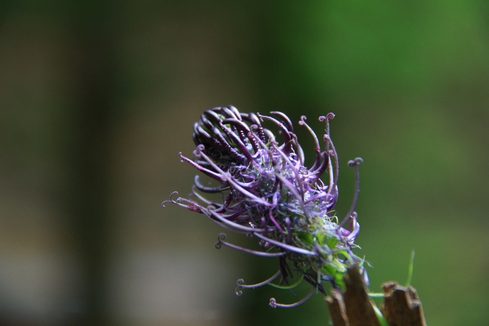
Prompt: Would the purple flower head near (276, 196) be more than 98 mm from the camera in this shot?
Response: No.

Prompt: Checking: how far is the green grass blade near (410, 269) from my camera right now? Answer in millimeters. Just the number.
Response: 66

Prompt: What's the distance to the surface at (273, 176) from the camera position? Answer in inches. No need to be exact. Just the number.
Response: 3

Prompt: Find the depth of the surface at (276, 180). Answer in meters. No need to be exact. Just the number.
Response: 0.07

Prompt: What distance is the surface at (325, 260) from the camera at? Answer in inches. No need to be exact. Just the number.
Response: 3

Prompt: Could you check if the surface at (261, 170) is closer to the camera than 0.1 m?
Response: Yes.

